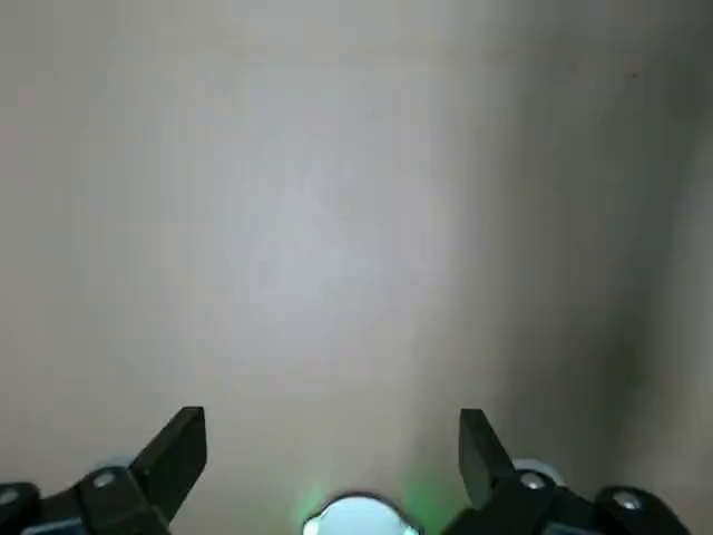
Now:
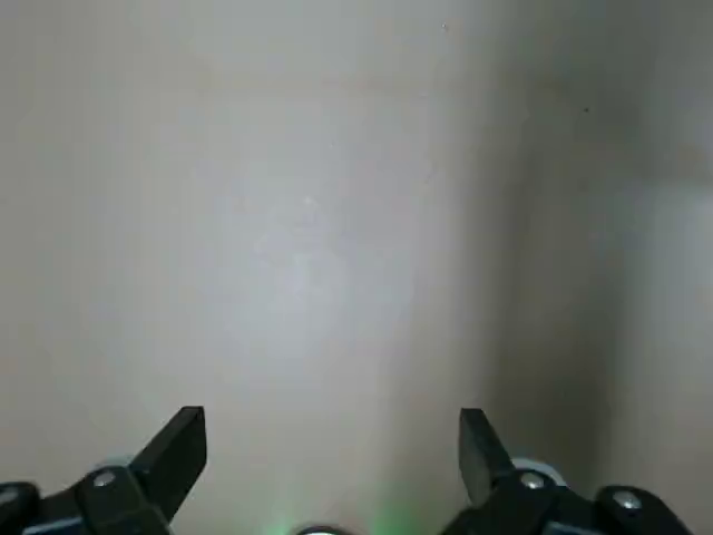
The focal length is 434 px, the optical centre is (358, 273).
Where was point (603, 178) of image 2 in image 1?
[647, 148]
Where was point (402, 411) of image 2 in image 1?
[438, 382]
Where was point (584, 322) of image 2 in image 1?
[621, 293]
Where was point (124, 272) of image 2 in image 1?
[161, 247]
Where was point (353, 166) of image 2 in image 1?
[394, 138]
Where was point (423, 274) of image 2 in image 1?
[462, 246]
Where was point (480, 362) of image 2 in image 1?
[517, 333]
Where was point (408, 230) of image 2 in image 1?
[448, 202]
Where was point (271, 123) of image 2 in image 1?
[310, 94]
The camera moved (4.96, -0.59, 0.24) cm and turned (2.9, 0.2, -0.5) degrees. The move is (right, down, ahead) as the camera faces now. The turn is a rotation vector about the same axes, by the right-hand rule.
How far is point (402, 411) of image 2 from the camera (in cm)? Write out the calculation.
Match in image 1: (438, 382)
Lens distortion: small
Without the rotation = (438, 382) rotated by (-2.9, -0.2, 0.5) degrees = (436, 406)
Shift in x = 436 − 402 = 34 px
Pixels from centre = 436 − 358 = 78 px
Depth = (focal length × move right − pixels from centre × move ahead) ÷ shift = (434 × 4.96 − 78 × 0.24) ÷ 34 = (2152.64 − 18.72) ÷ 34 = 2133.92 ÷ 34 = 62.8 cm
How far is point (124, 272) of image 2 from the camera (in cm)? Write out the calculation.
Match in image 1: (161, 247)
Lens distortion: small
Without the rotation = (161, 247) rotated by (-2.9, -0.2, 0.5) degrees = (160, 267)
Shift in x = 160 − 124 = 36 px
Pixels from centre = 160 − 358 = -198 px
Depth = (focal length × move right − pixels from centre × move ahead) ÷ shift = (434 × 4.96 − (-198) × 0.24) ÷ 36 = (2152.64 − (-47.52)) ÷ 36 = 2200.16 ÷ 36 = 61.1 cm
